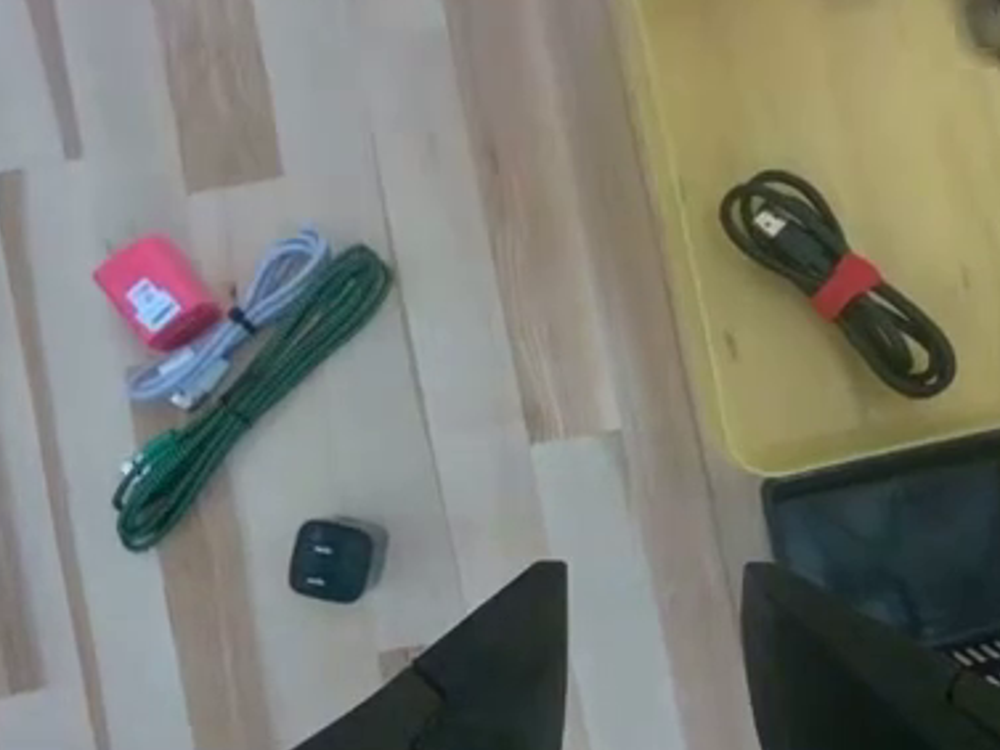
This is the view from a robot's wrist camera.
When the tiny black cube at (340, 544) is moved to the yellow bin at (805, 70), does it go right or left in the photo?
Right
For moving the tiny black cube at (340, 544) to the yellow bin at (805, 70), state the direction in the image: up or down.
Up
